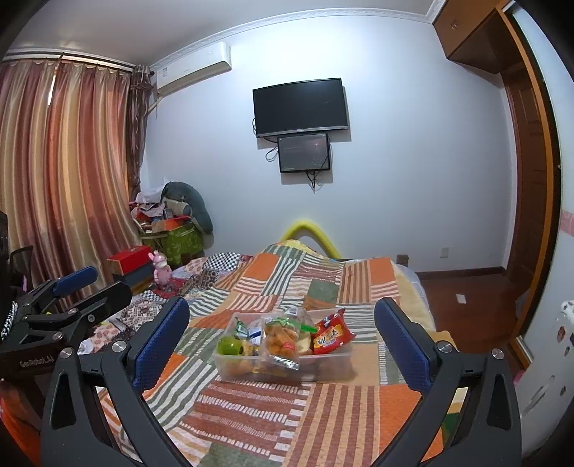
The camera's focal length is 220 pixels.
Q: Looking at this photo, is the pink toy at (161,271) or the patchwork bedspread at (323,413) farther from where the picture was taken?
A: pink toy
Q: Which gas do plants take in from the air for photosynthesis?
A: Plants take in carbon dioxide for photosynthesis.
Q: Which is at less depth: the spot at pixel (109,195) or the red box at (131,260)?
A: red box at (131,260)
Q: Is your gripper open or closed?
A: My gripper is open.
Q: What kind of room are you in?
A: A bedroom
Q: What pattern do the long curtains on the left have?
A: The curtains have vertical stripes.
